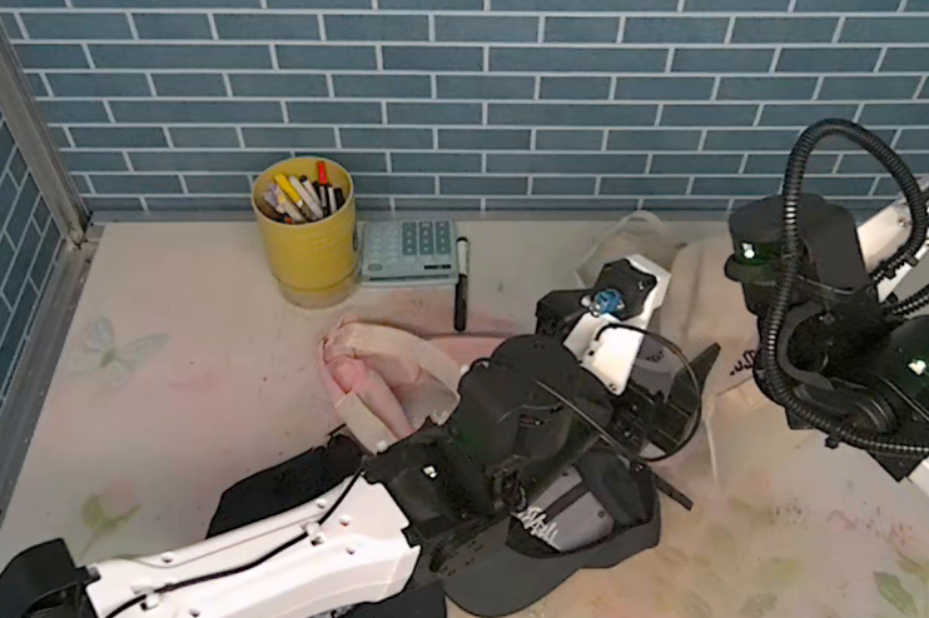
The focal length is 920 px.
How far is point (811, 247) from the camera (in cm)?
50.5
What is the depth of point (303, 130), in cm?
117.1
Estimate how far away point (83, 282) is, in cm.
117.9
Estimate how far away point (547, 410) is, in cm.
54.0
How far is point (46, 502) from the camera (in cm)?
96.9
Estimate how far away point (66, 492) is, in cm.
97.6
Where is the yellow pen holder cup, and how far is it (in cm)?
(304, 205), 109.7 cm
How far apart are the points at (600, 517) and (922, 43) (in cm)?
66.6
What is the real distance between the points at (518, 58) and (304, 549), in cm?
72.0
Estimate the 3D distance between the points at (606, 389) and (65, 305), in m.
0.811
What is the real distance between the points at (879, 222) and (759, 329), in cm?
13.9
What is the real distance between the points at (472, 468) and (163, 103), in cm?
74.7
